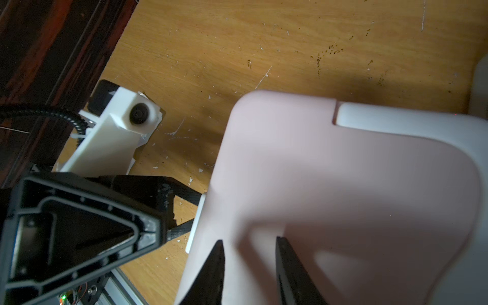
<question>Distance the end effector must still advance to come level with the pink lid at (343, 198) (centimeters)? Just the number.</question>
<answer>0.8</answer>
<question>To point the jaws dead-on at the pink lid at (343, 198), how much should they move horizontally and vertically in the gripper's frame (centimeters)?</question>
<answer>right: 5.0, then up: 2.7</answer>
